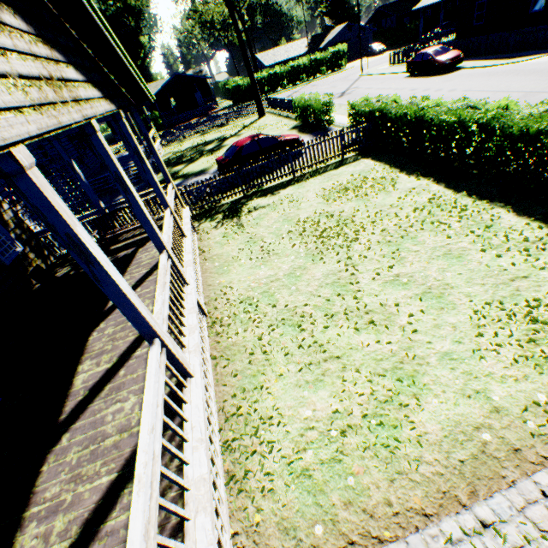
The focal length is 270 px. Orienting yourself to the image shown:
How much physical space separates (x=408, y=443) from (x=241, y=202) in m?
10.6

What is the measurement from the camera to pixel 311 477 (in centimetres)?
378

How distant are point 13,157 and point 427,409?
558 centimetres

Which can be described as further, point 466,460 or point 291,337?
point 291,337

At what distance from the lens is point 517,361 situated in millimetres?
4180

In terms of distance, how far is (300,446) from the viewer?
4105 mm

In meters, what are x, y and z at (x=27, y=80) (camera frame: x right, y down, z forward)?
(-2.59, -2.03, 2.88)

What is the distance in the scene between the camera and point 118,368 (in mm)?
4926

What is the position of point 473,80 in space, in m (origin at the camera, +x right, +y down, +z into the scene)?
(12.95, -12.62, 17.83)

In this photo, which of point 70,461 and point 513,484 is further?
point 70,461

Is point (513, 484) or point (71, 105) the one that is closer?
point (513, 484)

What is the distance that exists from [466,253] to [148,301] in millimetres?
7358

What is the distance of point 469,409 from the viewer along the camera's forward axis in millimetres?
3902

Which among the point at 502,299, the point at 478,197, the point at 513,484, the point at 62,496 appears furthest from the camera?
the point at 478,197

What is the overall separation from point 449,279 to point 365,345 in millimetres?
2436

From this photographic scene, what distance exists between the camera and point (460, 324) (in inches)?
195

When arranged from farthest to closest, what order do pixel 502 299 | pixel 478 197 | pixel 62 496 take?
pixel 478 197, pixel 502 299, pixel 62 496

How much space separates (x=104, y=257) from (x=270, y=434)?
11.6ft

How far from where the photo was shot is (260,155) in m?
14.1

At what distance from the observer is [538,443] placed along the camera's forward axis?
3.43m

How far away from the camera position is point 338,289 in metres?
6.42

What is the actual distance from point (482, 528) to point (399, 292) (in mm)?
3763

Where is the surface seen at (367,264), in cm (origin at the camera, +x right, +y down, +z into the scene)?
(234, -25, 684)
